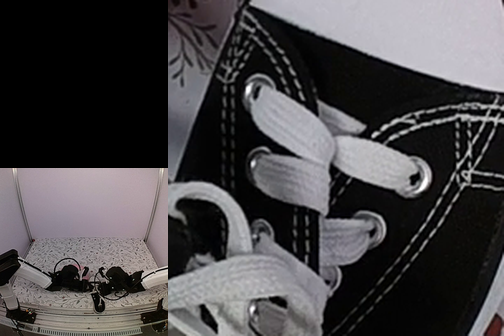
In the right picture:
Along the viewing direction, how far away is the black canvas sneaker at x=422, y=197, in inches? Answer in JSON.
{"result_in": 5.0}
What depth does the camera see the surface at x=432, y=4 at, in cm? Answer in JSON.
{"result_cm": 12.3}
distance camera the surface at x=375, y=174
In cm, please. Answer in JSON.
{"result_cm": 12.5}
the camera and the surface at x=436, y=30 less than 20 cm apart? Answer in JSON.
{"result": true}
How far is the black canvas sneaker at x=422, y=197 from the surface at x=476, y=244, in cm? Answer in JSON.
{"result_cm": 1.7}
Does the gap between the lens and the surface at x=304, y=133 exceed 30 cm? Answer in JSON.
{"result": false}
